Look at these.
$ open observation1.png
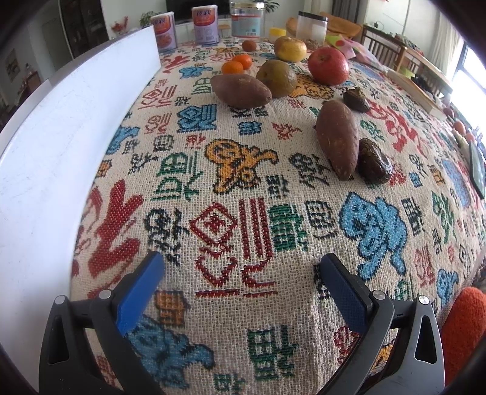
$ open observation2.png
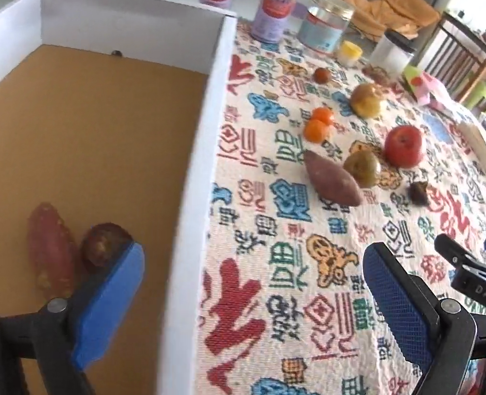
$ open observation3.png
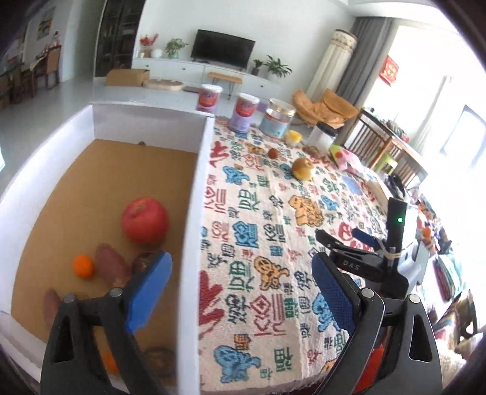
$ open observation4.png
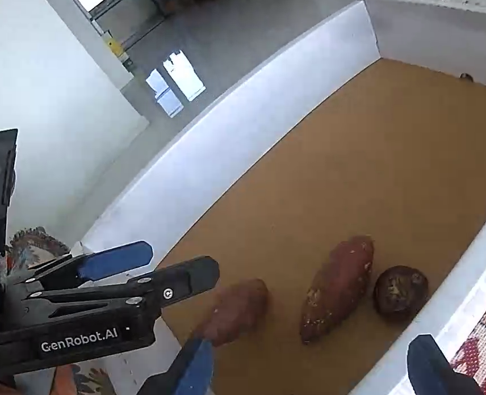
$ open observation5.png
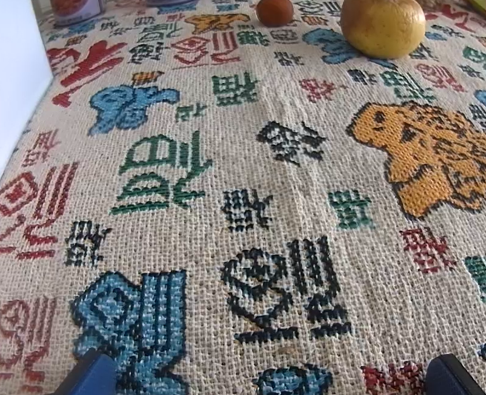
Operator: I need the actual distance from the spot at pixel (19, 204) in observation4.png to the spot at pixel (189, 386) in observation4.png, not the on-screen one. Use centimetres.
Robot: Looks like 214.7cm.
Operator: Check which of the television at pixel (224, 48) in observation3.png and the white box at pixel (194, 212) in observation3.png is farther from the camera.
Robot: That would be the television.
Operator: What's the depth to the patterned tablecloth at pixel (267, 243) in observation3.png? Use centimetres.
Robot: Looks like 32.0cm.
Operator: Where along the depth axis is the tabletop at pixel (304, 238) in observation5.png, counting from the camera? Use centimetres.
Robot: About 14.1cm from the camera.
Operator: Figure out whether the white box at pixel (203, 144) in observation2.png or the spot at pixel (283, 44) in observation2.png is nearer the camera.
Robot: The closer one is the white box at pixel (203, 144) in observation2.png.
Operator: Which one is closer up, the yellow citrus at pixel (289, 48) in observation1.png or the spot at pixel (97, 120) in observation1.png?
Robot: The spot at pixel (97, 120) in observation1.png is closest.
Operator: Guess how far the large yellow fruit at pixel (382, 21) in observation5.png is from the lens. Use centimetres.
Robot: 22.7cm from the camera.
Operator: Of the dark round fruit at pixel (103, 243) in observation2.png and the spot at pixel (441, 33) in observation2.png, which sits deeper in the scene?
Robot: Probably the spot at pixel (441, 33) in observation2.png.
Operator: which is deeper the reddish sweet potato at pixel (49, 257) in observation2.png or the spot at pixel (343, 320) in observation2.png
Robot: The spot at pixel (343, 320) in observation2.png, it's more distant.
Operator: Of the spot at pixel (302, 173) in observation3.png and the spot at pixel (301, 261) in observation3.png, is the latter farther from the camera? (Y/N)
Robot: N
